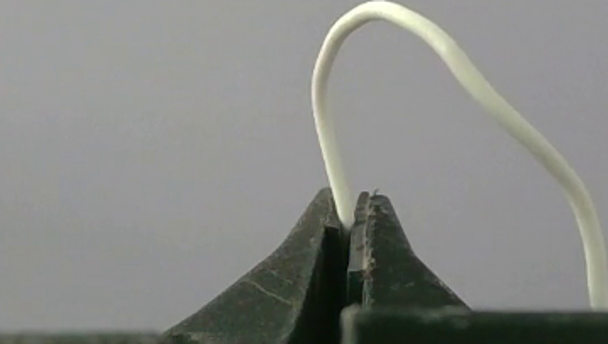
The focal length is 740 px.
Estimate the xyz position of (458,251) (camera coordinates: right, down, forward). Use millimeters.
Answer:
(144, 73, 674)

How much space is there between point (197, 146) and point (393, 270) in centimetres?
59.2

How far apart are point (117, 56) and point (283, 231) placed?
217 mm

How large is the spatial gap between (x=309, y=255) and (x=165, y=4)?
560 mm

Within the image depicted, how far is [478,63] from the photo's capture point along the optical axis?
23.46 inches

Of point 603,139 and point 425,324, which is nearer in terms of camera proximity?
point 425,324

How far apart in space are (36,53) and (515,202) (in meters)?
0.446

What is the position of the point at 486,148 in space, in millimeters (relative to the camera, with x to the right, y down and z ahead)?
(160, -21, 628)

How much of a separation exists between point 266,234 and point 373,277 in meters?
0.610

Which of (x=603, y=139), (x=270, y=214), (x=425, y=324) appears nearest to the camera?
(x=425, y=324)

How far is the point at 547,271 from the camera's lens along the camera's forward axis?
0.663 meters

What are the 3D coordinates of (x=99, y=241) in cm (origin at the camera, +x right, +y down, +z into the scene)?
(-19.6, 6.6, 74.4)

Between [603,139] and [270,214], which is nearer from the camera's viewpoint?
[603,139]

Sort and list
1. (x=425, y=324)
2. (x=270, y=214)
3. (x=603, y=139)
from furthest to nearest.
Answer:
(x=270, y=214) → (x=603, y=139) → (x=425, y=324)

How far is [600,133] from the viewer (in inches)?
23.56

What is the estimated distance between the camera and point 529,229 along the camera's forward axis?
2.132 feet

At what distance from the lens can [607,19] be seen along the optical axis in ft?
1.839

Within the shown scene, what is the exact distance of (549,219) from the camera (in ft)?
2.106

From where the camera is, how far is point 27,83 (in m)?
0.689

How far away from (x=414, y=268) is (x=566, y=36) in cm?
52.8

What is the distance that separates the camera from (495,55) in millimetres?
591

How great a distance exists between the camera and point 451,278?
0.689 meters
